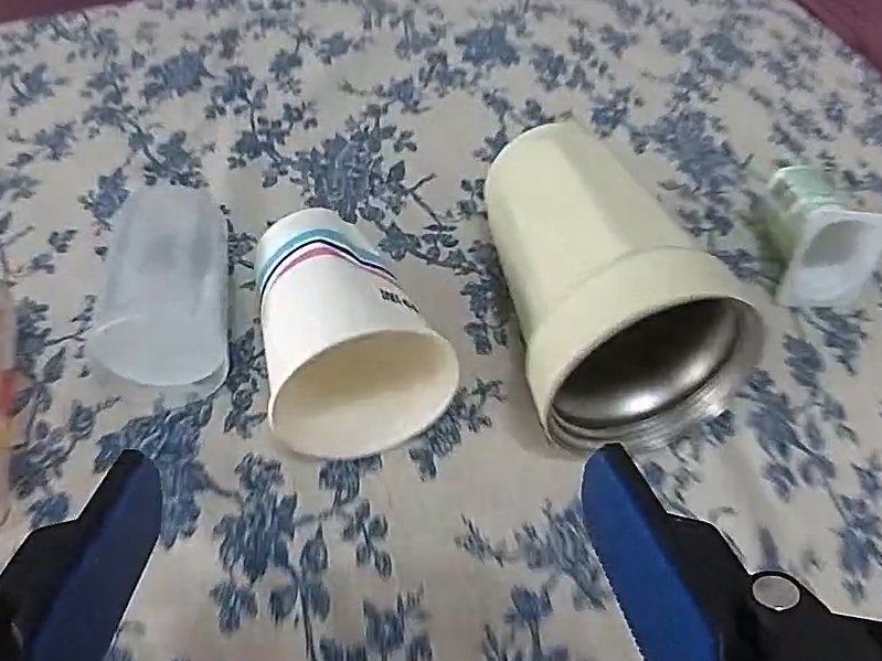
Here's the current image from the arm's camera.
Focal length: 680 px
For a loop over y counting down from height-1 in top-left-origin pixel coordinates, which is reached first, the striped paper cup at pixel (x=349, y=337) or the small white yogurt cup at pixel (x=824, y=237)?
=> The striped paper cup
In a copy of this image mirrored left-to-right, is the frosted plastic cup at pixel (x=163, y=292) to the left or right of the cream steel-lined cup at pixel (x=608, y=281)?
=> Right
Which way should I slide the crop box to centre the cream steel-lined cup at pixel (x=608, y=281), right or left?
=> Right
